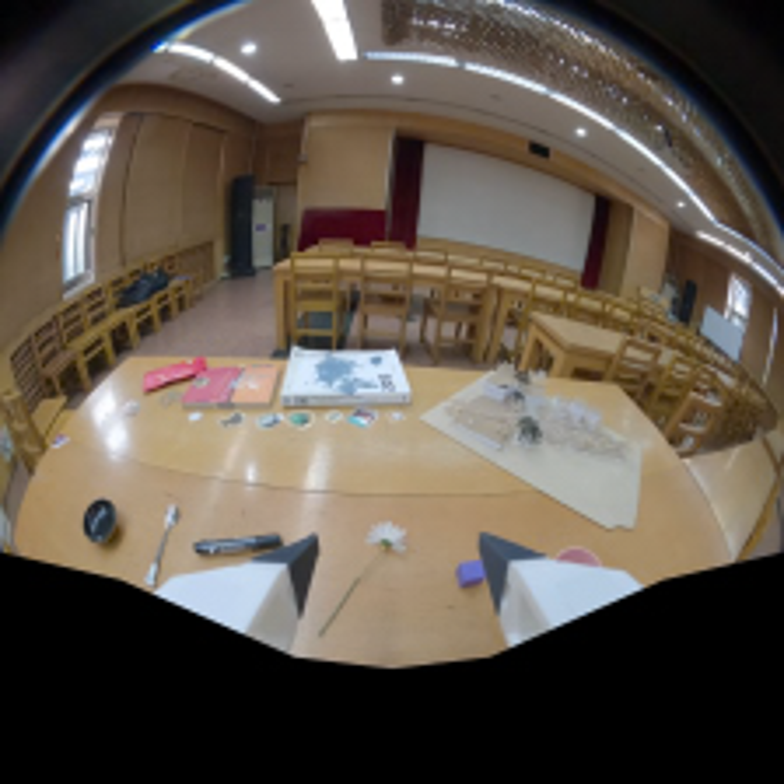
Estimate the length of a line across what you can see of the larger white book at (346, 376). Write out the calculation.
Physical size ≈ 28.1 cm
Edge pixels: (285, 376), (404, 376)
Apparent size = 404 − 285 = 119 px
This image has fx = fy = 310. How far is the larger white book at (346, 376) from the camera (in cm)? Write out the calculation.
Distance from the camera = focal length × physical size / apparent size = 310 × 28.1 / 119 = 73.2 cm
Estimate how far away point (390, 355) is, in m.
0.820
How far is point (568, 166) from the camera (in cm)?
410.0
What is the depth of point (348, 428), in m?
0.602
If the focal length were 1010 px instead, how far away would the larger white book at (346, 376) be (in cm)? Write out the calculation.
Distance from the camera = focal length × physical size / apparent size = 1010 × 28.1 / 119 = 238.5 cm
